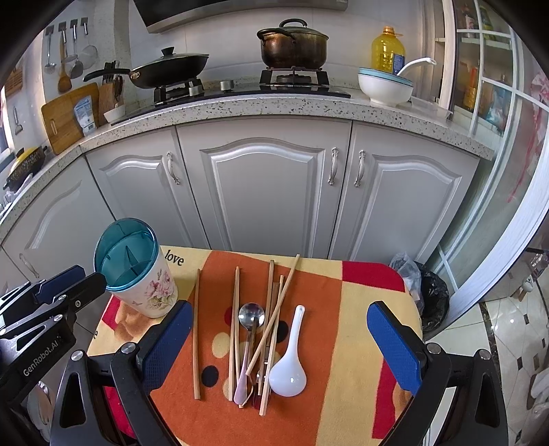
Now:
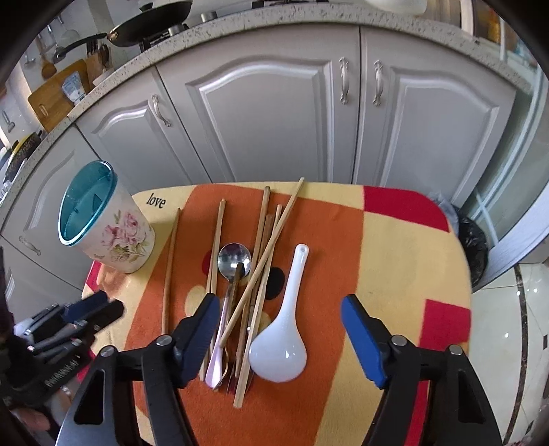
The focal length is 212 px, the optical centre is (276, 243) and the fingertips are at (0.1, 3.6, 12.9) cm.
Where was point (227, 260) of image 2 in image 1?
[247, 315]
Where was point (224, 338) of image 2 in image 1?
[249, 369]
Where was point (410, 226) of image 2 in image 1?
[376, 290]
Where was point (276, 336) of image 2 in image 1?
[285, 366]
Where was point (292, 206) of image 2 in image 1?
[292, 276]
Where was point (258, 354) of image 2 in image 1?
[274, 379]
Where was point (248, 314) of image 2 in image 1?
[265, 352]
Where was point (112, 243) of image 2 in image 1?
[152, 294]
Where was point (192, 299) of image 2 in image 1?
[218, 343]
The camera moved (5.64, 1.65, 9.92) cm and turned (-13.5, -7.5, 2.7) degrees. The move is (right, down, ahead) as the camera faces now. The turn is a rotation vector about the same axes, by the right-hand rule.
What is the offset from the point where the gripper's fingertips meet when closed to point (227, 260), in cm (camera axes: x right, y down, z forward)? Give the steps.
Same point in image 1: (247, 315)
Lens distortion: small
Corrected for the turn = (247, 315) rotated by (13.5, 7.5, -2.7) degrees = (278, 263)
Disparity in x = 278 - 227 = 51 px
Pixels from centre = 278 - 276 = 2 px
Depth = (focal length * move right - pixels from centre * move ahead) / disparity = (212 * 5.64 - 2 * 9.92) / 51 = (1195.68 - 19.84) / 51 = 1175.84 / 51 = 23.1 cm
Right of the camera ≈ -5.5 cm
Down from the camera ≈ 1.9 cm
From the fingertips = (right, down, depth) - fingertips = (-5.5, 1.9, 23.1) - (0.1, 3.6, 12.9) = (-5.6, -1.7, 10.2) cm
If I closed now, would that point be between the fingertips? no
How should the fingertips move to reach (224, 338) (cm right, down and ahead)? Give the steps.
Same point in image 1: (249, 369)
Lens distortion: large, but it mostly cancels out here
Corrected for the turn = (249, 369) rotated by (13.5, 7.5, -2.7) degrees = (283, 309)
Disparity in x = 283 - 224 = 59 px
Pixels from centre = 283 - 276 = 7 px
Depth = (focal length * move right - pixels from centre * move ahead) / disparity = (212 * 5.64 - 7 * 9.92) / 59 = (1195.68 - 69.44) / 59 = 1126.24 / 59 = 19.1 cm
Right of the camera ≈ -5.2 cm
Down from the camera ≈ 9.4 cm
From the fingertips = (right, down, depth) - fingertips = (-5.2, 9.4, 19.1) - (0.1, 3.6, 12.9) = (-5.3, 5.8, 6.2) cm
If I closed now, would that point be between the fingertips? no
